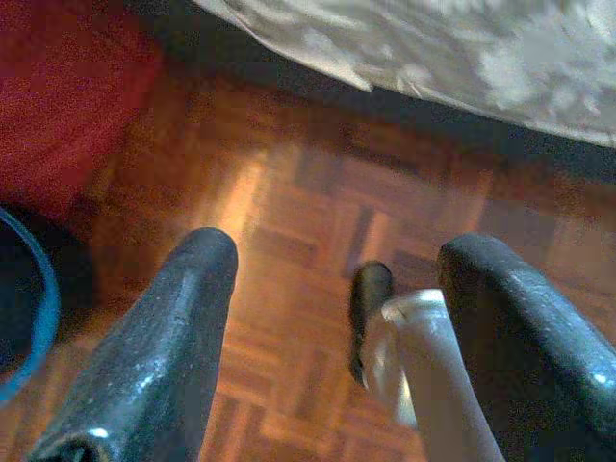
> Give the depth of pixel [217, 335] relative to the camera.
Roughly 80 millimetres
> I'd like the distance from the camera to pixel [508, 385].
Roughly 70 millimetres
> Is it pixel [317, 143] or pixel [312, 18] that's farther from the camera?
Pixel [317, 143]
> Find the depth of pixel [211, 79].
Roughly 640 millimetres
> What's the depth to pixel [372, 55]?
Roughly 424 millimetres
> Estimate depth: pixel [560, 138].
Roughly 494 millimetres
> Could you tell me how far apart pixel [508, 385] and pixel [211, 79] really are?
Roughly 663 millimetres
